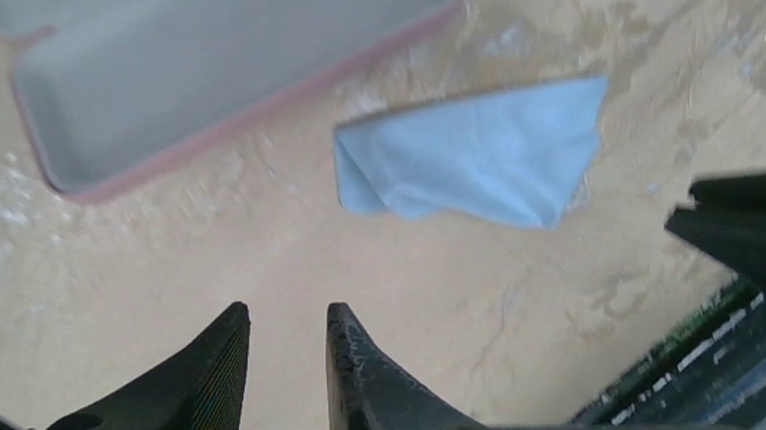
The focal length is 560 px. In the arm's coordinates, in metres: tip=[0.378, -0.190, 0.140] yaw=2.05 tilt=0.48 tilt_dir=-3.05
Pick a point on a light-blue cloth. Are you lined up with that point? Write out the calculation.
Light-blue cloth: pixel (506, 156)
Going straight down, the gripper lands at: (247, 176)
Offset right in the picture ≈ 0.129 m
Offset up in the picture ≈ 0.004 m
Picture right, in the arm's axes = (cos(yaw), sin(yaw)) = (cos(2.05), sin(2.05)) = (-0.461, 0.887)
Picture up, in the arm's axes = (-sin(yaw), cos(yaw)) = (-0.887, -0.461)
Move = offset right × picture right + offset up × picture up = 0.129 × (-0.461, 0.887) + 0.004 × (-0.887, -0.461) = (-0.063, 0.113) m
Target = tip + move = (0.378, -0.190) + (-0.063, 0.113) = (0.315, -0.077) m
Distance to move = √((-0.063)² + 0.113²) = 0.129 m
Lined up (within 0.02 m)? 0.129 ≥ 0.02, so no
